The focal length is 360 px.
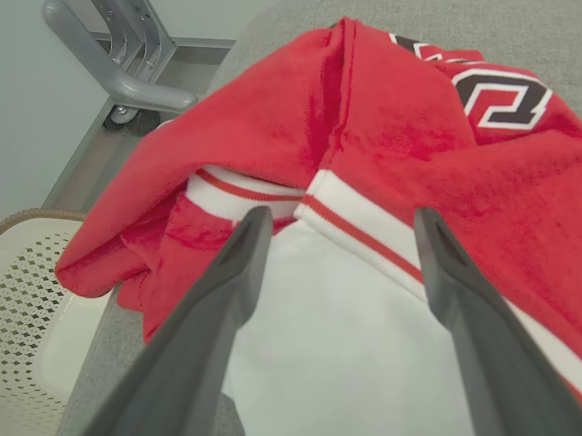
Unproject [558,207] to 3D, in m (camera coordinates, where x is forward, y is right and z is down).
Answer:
(0.117, 0.097, -0.003)

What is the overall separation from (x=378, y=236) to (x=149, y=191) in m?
0.095

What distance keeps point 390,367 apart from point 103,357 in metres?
0.139

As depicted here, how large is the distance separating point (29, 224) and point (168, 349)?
540 mm

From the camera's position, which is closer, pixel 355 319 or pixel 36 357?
pixel 355 319

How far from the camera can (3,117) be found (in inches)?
19.43

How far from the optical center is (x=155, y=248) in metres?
0.156

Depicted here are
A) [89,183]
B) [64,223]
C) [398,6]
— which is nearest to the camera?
[398,6]

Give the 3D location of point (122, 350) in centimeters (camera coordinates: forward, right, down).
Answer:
(17.7, -7.8, 6.2)

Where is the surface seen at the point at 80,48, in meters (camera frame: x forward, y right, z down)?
(0.567, -0.327, -0.265)

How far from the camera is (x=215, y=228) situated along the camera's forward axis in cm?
13.8

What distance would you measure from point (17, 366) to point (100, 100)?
43.4cm

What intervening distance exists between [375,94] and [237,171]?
0.057 metres

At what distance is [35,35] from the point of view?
509 mm

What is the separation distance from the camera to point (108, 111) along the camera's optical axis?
66.9 centimetres

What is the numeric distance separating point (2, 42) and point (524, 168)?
2.008 ft

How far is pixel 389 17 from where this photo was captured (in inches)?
9.15

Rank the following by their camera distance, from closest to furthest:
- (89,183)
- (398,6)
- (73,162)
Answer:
(398,6) < (73,162) < (89,183)

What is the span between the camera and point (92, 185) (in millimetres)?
700

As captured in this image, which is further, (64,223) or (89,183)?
(89,183)

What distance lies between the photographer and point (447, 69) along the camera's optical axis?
0.439 ft

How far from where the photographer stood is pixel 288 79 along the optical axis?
13.1cm

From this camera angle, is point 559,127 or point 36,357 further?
point 36,357
